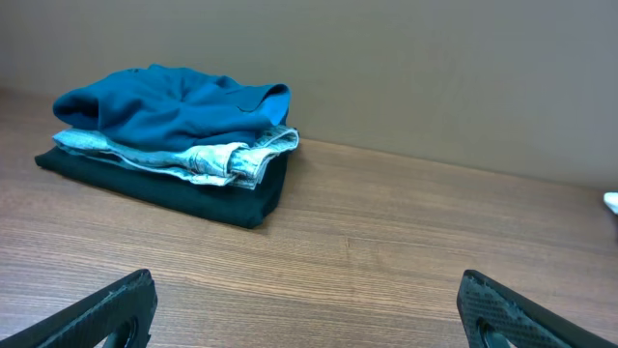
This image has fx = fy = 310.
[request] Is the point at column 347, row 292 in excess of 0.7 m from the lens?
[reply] No
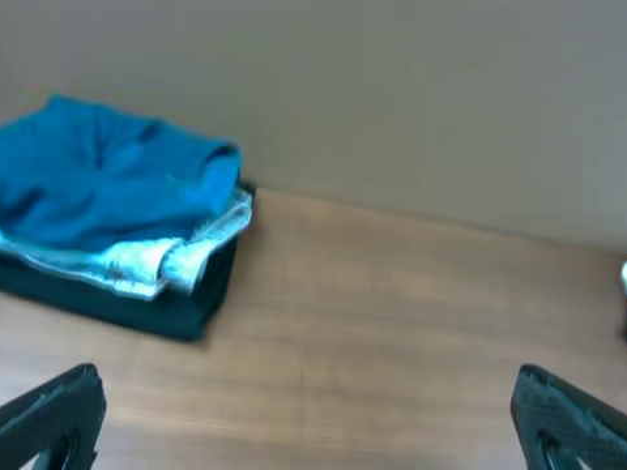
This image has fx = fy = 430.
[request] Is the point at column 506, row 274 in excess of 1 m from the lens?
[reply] No
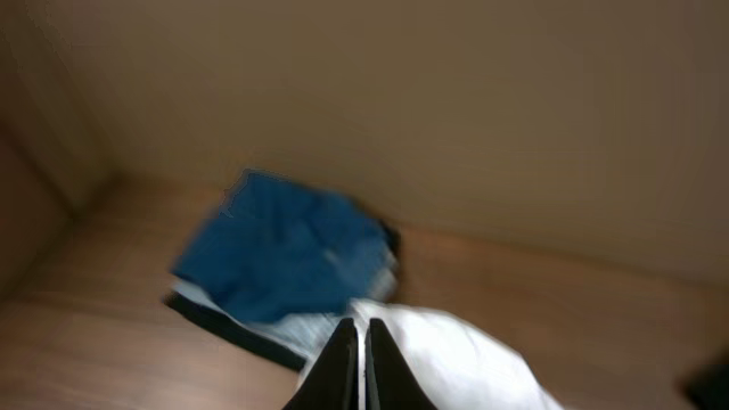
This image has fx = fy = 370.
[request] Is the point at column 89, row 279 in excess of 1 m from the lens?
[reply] No
